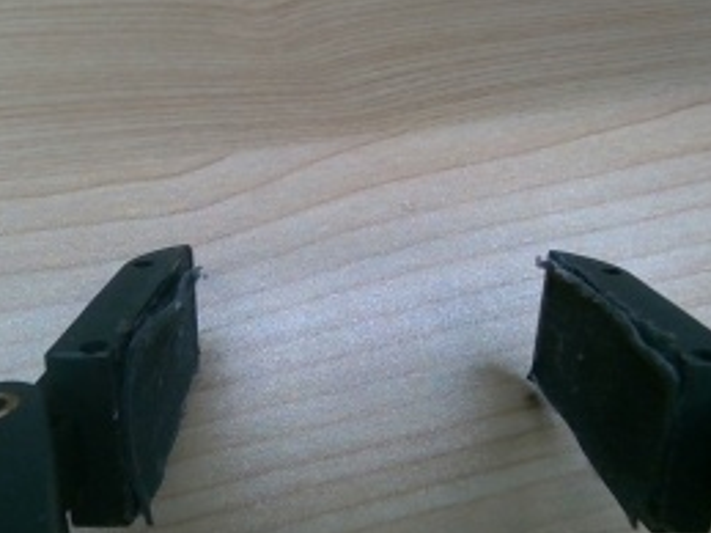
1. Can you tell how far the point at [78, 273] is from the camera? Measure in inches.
4.4 in
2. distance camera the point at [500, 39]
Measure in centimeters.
16.0 cm
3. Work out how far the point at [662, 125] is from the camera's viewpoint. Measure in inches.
5.9 in
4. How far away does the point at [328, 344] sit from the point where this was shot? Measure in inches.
4.4 in
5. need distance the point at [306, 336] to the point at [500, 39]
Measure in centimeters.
10.0 cm
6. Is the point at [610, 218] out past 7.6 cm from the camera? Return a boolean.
True
